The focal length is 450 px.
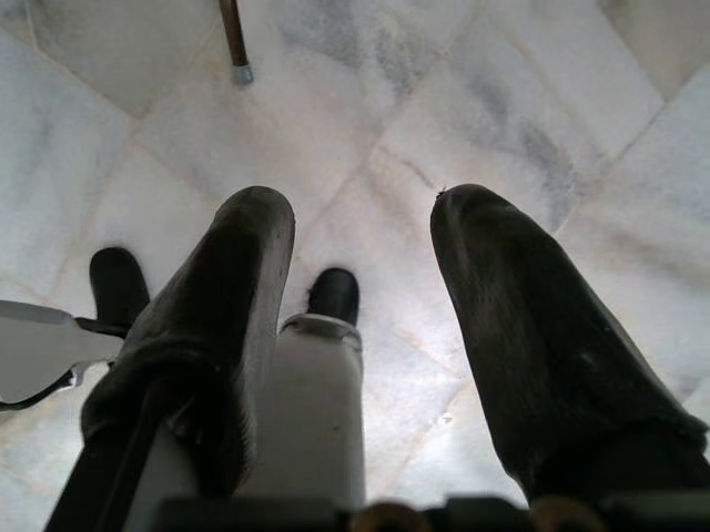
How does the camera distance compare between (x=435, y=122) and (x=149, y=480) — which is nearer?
(x=149, y=480)

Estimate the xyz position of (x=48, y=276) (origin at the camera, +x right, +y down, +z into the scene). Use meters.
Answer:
(-0.434, 0.030, 0.634)

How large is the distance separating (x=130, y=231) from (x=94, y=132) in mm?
143

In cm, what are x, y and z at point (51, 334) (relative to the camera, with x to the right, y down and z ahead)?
(-28.8, 7.5, 42.5)

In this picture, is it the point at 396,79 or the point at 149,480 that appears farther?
the point at 396,79

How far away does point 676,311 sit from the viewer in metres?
0.653

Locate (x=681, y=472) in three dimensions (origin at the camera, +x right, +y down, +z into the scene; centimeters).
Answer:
(4.9, 3.3, 6.6)

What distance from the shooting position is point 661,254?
2.126ft

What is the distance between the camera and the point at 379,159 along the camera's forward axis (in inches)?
24.72

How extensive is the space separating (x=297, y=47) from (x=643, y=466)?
0.647 metres

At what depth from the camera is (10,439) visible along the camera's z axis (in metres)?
0.649

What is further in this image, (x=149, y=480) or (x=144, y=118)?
(x=144, y=118)

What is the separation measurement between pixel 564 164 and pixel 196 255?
25.73 inches

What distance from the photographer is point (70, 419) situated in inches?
25.52

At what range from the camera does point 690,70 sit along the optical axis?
24.92 inches

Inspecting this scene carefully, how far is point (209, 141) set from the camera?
62.1cm

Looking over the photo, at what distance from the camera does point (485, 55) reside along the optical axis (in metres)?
0.621

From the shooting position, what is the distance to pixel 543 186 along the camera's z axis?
63.6cm

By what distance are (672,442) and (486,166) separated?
60.0 cm

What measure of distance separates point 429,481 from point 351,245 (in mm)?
369

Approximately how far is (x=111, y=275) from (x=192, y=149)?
0.207 meters
